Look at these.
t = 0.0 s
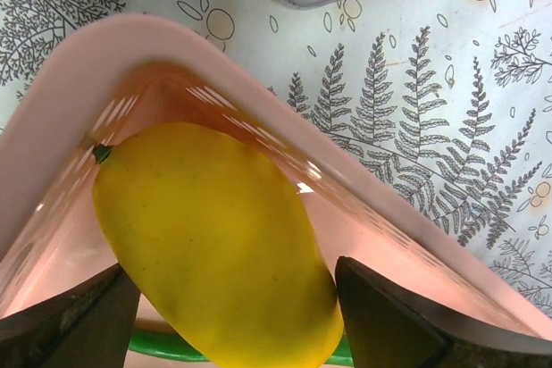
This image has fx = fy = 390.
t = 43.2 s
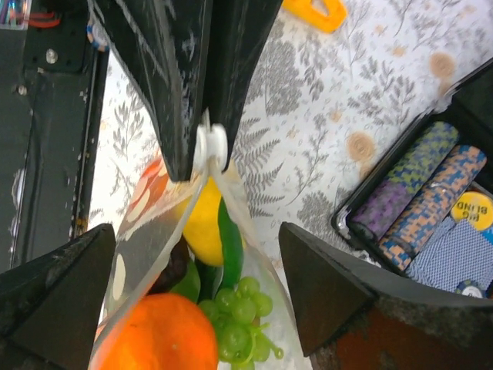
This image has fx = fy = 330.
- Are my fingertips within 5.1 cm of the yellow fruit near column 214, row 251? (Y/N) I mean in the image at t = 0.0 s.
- Y
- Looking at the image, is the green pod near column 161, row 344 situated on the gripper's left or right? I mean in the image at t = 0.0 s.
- left
